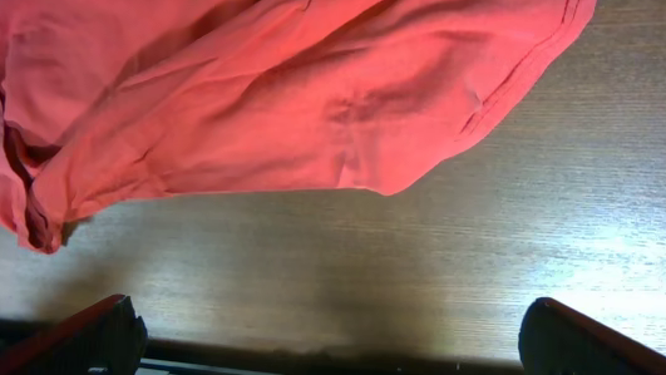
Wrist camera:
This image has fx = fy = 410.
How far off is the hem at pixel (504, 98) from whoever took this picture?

Approx. 280 mm

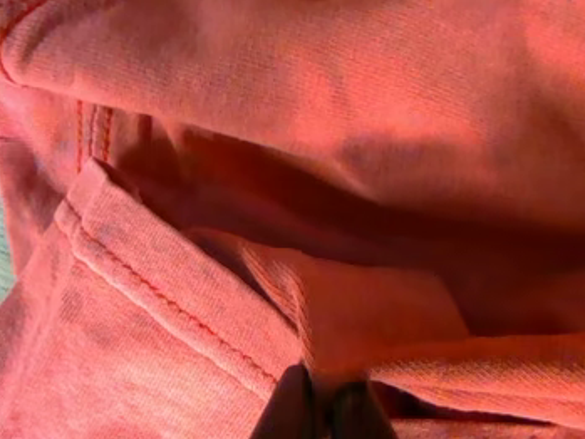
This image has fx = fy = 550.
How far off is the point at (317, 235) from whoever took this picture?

Approx. 139 mm

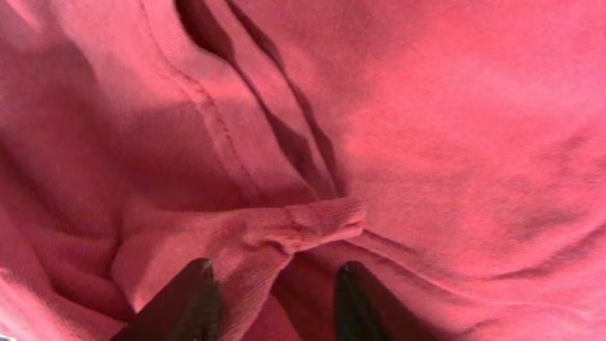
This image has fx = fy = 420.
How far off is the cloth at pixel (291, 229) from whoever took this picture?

Approx. 115 mm

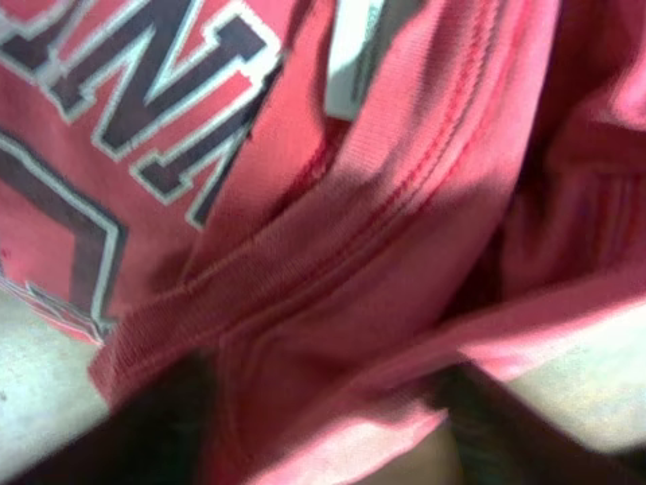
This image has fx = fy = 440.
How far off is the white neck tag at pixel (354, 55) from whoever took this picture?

Approx. 92 mm

